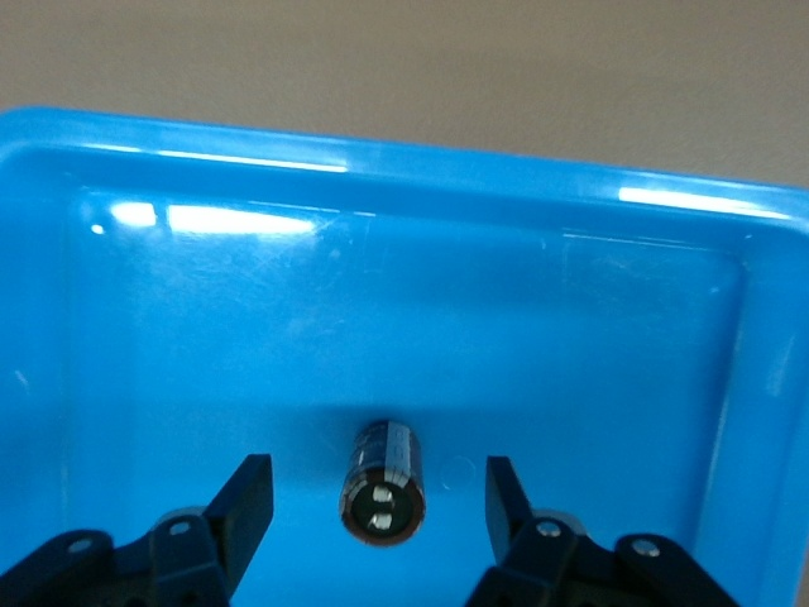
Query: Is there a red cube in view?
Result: No.
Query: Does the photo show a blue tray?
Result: Yes.
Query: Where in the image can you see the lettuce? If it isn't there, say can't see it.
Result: can't see it
